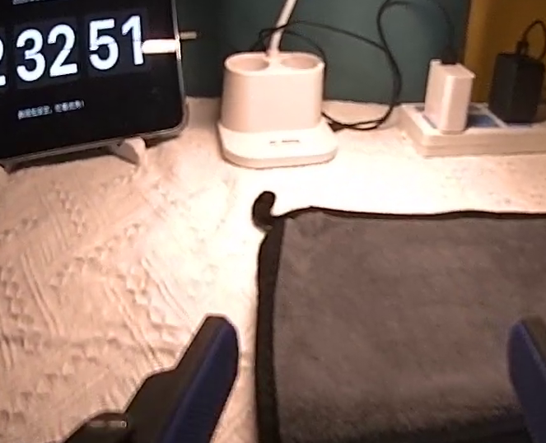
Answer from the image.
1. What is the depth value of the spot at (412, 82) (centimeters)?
About 50.4cm
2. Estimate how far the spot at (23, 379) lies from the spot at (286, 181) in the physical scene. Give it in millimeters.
About 257mm
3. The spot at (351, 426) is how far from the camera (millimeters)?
About 205mm
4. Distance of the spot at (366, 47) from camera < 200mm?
Nope
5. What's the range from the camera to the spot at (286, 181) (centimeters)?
About 41.5cm
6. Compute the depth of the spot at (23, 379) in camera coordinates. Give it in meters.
About 0.242m
